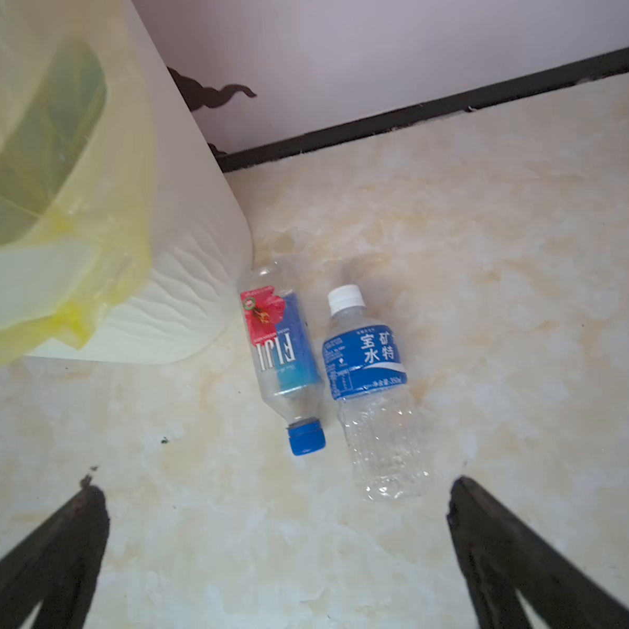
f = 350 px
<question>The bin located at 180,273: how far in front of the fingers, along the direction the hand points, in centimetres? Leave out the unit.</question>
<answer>17.8</answer>
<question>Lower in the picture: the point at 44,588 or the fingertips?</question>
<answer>the point at 44,588</answer>
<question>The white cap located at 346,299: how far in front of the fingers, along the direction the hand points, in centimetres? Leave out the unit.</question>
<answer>21.9</answer>
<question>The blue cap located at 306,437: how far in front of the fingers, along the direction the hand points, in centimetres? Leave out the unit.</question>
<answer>15.4</answer>
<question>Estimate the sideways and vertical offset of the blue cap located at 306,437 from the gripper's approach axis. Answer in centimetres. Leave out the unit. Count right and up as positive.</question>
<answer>[+2.8, -14.4]</answer>
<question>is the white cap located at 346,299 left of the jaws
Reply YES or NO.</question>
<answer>NO</answer>
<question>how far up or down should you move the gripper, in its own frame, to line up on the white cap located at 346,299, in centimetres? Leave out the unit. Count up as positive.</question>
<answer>-5.4</answer>
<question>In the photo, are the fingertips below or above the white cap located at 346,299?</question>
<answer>below</answer>
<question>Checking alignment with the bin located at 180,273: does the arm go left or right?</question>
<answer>left</answer>
